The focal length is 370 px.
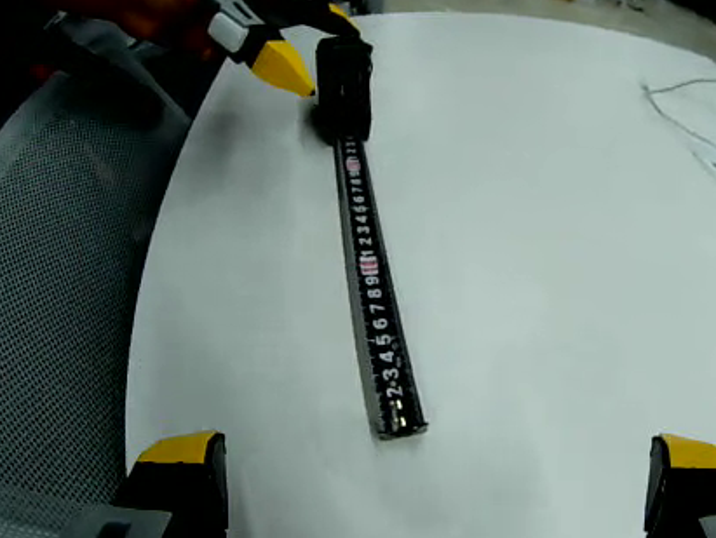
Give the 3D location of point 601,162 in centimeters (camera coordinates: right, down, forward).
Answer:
(20.8, -9.4, 26.0)

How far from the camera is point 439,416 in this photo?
17.7cm

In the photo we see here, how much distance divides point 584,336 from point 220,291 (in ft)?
0.762

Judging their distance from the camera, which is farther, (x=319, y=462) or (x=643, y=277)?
(x=643, y=277)

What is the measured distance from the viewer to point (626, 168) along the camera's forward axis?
25.5 cm

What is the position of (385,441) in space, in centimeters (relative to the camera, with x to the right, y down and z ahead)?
(1.1, 8.8, 17.5)

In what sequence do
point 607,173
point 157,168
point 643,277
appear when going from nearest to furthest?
point 643,277, point 607,173, point 157,168

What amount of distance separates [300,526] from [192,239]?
209 mm

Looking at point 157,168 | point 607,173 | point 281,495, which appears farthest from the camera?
point 157,168

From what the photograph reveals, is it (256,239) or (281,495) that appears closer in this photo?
(281,495)

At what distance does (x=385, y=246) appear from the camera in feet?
0.754

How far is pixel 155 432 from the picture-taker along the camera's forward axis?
0.187 m

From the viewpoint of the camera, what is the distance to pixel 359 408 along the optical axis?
186mm

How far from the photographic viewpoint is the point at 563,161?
0.265 meters

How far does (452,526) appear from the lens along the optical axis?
14.6 cm

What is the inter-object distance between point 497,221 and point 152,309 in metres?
0.252

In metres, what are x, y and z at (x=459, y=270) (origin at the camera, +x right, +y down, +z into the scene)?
(0.062, 0.001, 0.223)

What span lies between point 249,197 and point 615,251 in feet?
0.912

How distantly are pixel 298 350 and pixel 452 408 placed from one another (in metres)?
0.091

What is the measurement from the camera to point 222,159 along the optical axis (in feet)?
1.027

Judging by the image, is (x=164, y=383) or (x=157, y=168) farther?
(x=157, y=168)

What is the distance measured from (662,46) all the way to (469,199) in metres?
0.628

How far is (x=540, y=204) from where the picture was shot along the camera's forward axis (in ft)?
0.797
